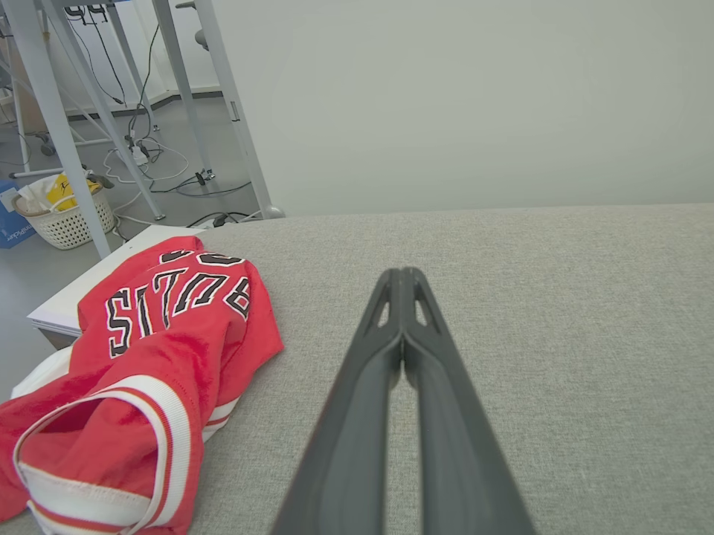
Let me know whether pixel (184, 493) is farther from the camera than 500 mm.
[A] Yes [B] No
B
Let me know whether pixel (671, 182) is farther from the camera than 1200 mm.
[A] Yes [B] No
B
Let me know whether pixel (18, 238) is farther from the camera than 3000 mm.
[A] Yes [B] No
B
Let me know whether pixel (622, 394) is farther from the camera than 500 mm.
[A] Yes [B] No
B
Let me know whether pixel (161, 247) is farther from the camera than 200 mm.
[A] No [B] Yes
B
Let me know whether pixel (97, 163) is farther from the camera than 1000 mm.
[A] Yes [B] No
A
